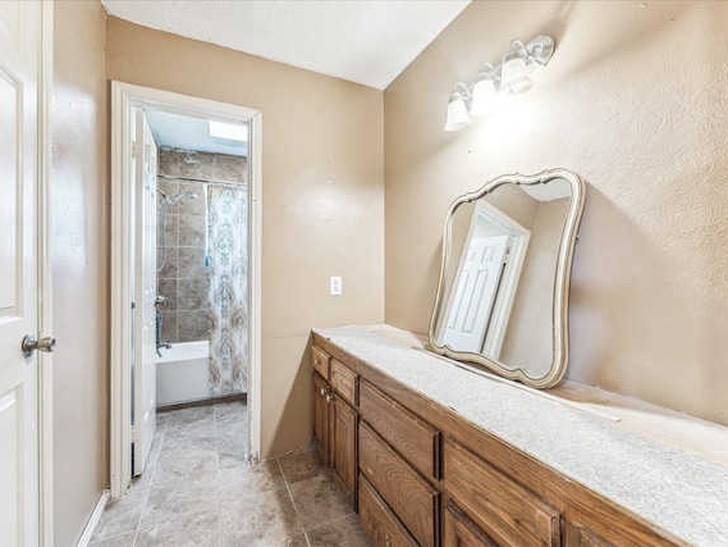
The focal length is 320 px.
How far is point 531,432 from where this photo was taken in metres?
0.76

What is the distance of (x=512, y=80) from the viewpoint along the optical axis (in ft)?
4.04

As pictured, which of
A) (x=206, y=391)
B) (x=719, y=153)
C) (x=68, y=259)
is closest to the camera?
(x=719, y=153)

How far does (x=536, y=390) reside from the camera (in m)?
1.07

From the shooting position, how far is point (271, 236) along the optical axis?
1959mm

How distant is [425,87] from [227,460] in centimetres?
257

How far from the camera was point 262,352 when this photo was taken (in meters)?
1.94

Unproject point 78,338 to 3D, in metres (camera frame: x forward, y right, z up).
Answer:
(1.31, -1.20, -0.27)

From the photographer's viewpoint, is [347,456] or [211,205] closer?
[347,456]

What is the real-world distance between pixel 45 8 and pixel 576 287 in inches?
77.0

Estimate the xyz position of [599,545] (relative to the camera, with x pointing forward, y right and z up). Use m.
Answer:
(0.56, 0.40, -0.47)

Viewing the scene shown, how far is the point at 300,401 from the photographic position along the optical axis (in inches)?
81.0

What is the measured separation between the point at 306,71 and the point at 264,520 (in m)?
2.56

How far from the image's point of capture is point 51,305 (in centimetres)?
103

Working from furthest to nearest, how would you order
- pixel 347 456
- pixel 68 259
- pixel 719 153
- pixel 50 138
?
pixel 347 456, pixel 68 259, pixel 50 138, pixel 719 153

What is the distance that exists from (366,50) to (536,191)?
1.36 meters

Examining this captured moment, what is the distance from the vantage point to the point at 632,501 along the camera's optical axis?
0.53 m

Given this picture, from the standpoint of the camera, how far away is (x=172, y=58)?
1.75m

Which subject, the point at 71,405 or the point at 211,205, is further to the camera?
the point at 211,205

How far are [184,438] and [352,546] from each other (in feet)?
4.85

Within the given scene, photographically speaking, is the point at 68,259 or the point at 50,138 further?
the point at 68,259

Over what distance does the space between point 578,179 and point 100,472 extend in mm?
2477

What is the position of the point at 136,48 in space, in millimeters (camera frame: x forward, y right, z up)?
(1673, -1219, 1203)
